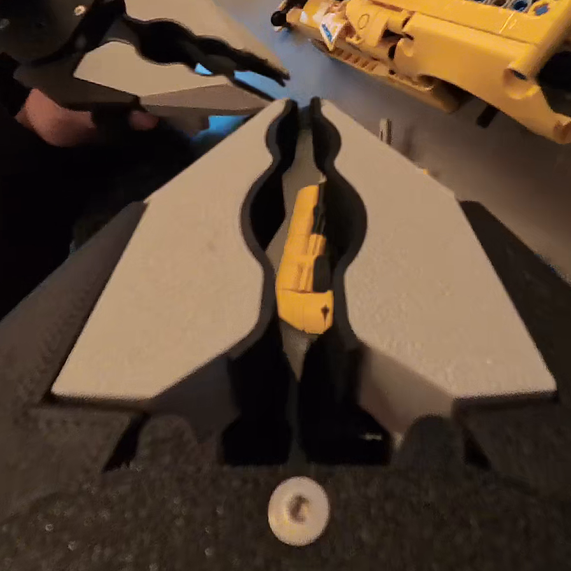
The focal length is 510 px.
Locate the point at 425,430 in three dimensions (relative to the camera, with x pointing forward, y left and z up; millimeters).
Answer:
(65, -16, -15)

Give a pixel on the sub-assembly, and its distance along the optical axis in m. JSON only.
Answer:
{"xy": [303, 267], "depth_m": 0.216}

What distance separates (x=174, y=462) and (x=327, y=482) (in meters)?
0.017

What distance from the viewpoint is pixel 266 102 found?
0.758 feet

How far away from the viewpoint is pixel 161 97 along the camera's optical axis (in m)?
0.231

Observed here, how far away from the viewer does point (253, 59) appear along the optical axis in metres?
0.230

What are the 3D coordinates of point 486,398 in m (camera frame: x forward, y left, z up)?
(0.068, -0.025, -0.013)

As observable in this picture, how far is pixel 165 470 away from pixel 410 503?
2.5 centimetres

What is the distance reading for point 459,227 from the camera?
88mm

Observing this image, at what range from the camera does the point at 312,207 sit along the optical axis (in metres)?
0.223

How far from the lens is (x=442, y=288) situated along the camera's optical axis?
0.262ft

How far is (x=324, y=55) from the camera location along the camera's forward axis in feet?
0.876

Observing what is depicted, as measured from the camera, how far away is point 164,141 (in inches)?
13.45
